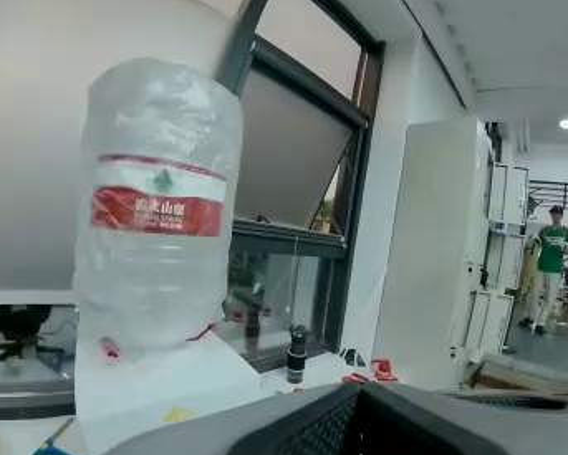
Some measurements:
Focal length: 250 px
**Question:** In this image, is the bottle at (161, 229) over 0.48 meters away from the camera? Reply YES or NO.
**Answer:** NO

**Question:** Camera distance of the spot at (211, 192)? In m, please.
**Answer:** about 0.409 meters

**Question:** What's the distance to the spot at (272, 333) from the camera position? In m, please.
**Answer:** about 1.527 meters

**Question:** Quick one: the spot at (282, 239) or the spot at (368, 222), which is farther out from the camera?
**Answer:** the spot at (368, 222)

